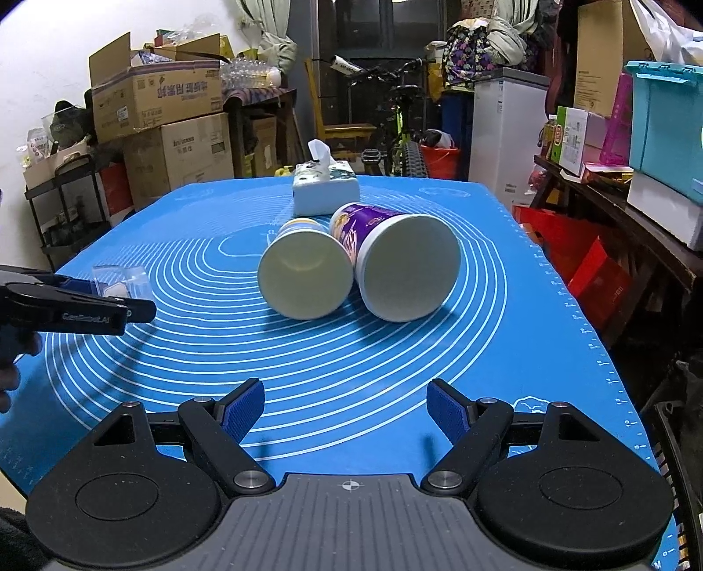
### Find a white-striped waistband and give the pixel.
I can't find the white-striped waistband in this picture.

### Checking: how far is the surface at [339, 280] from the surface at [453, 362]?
Straight line: 9.8 cm.

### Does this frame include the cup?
yep

